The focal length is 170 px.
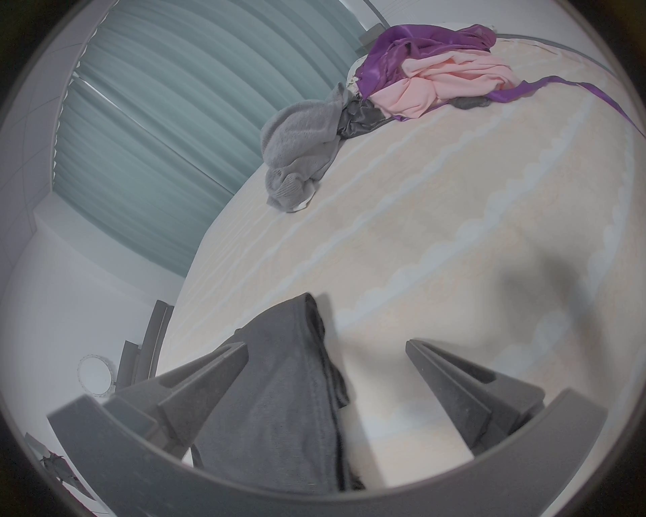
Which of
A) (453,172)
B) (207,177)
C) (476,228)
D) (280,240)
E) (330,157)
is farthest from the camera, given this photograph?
(207,177)

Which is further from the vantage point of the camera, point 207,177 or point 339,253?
point 207,177

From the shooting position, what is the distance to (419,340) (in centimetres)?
8.5

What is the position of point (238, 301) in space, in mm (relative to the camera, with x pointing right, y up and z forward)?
(-136, -69, 261)

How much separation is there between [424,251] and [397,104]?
9.73 inches

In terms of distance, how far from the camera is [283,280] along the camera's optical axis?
20.4cm

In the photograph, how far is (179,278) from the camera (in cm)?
206.8

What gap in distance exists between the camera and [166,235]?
1.58 metres

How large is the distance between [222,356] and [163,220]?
2.20 meters

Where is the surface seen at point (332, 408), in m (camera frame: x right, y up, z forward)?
(0.006, -0.093, 0.089)

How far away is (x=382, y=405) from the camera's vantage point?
0.265 feet

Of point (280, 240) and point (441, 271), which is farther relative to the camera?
point (280, 240)

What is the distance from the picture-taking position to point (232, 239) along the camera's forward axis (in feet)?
1.54

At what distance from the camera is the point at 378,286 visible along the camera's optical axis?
0.401 ft

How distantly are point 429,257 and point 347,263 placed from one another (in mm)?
68

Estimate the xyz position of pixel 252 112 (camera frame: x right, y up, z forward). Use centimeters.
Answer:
(-51.4, 107.3, 100.0)

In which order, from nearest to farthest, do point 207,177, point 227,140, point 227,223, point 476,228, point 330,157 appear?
1. point 476,228
2. point 330,157
3. point 227,223
4. point 227,140
5. point 207,177

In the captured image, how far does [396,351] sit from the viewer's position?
0.09 meters

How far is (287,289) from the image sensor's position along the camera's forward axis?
0.623 feet

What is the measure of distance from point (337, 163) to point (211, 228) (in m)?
1.24

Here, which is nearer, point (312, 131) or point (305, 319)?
point (305, 319)

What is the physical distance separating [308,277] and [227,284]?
235mm

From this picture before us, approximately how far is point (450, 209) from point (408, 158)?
0.09 metres
